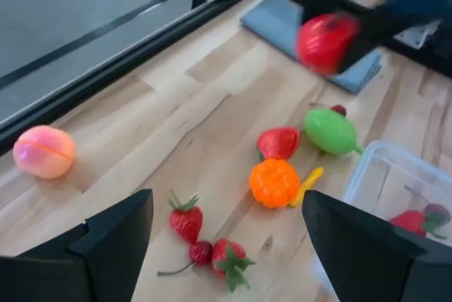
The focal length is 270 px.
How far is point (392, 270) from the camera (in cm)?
6.3
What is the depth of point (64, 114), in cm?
32.9
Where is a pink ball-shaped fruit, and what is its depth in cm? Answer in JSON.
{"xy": [45, 148], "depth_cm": 25.3}
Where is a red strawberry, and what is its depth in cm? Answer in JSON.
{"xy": [187, 215], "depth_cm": 25.4}
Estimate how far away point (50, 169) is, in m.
0.260
